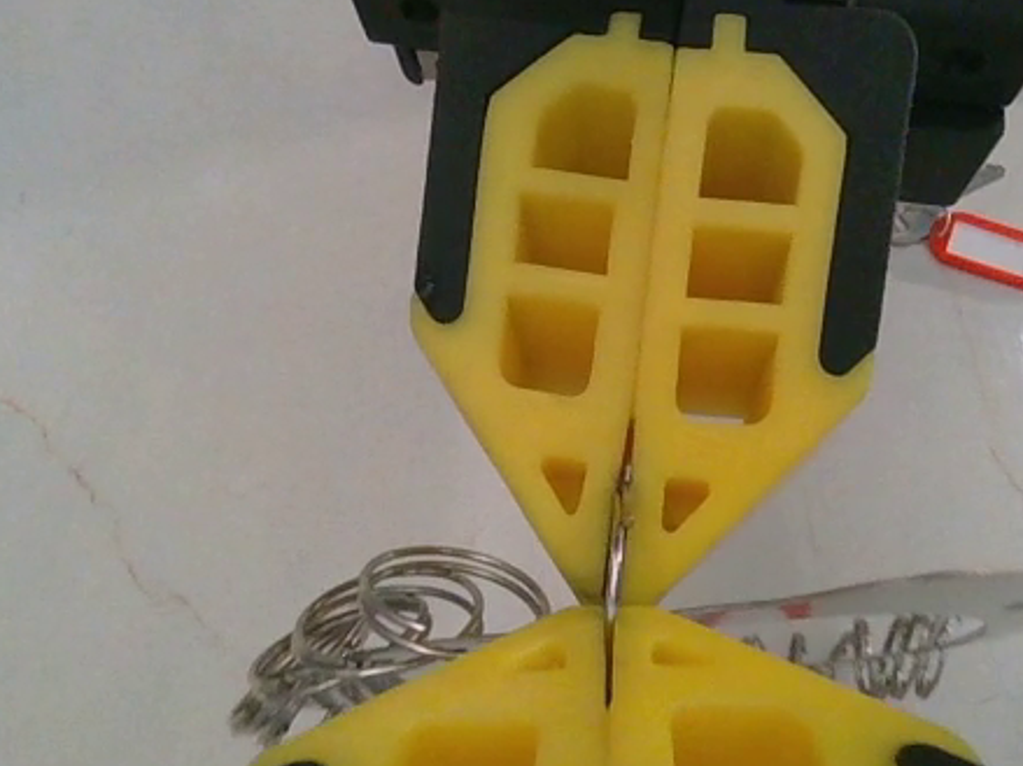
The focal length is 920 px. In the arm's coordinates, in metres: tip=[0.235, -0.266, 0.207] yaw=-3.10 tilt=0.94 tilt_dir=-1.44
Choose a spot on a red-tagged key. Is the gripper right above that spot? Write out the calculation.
Red-tagged key: pixel (975, 245)
Where the gripper would land: (689, 747)
Gap right in the picture ≈ 0.108 m
Gap up in the picture ≈ 0.159 m
Picture right, in the arm's axes = (cos(yaw), sin(yaw)) = (cos(-3.10), sin(-3.10)) = (-0.999, -0.042)
Picture up, in the arm's axes = (-sin(yaw), cos(yaw)) = (0.042, -0.999)
Move = gap right × picture right + gap up × picture up = 0.108 × (-0.999, -0.042) + 0.159 × (0.042, -0.999) = (-0.101, -0.163) m
Target = tip + move = (0.235, -0.266) + (-0.101, -0.163) = (0.134, -0.429) m
Length of the move = √((-0.101)² + (-0.163)²) = 0.192 m
Lined up (within 0.02 m)? 0.192 ≥ 0.02, so no
